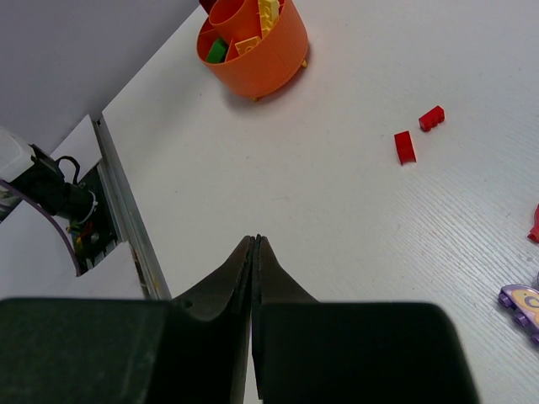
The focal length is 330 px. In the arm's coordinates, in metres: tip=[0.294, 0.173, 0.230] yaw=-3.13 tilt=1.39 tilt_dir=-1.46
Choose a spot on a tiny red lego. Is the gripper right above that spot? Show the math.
Tiny red lego: pixel (434, 117)
Going straight down, the gripper lands at: (368, 314)
Offset right in the picture ≈ 0.100 m
Offset up in the picture ≈ 0.190 m
Picture right, in the arm's axes = (cos(yaw), sin(yaw)) = (cos(-3.13), sin(-3.13)) = (-1.000, -0.012)
Picture up, in the arm's axes = (-sin(yaw), cos(yaw)) = (0.012, -1.000)
Move = offset right × picture right + offset up × picture up = 0.100 × (-1.000, -0.012) + 0.190 × (0.012, -1.000) = (-0.098, -0.191) m
Goal = tip + move = (0.294, 0.173) + (-0.098, -0.191) = (0.196, -0.018) m
Distance to move = √((-0.098)² + (-0.191)²) = 0.215 m
Lined up (within 0.02 m)? 0.215 ≥ 0.02, so no
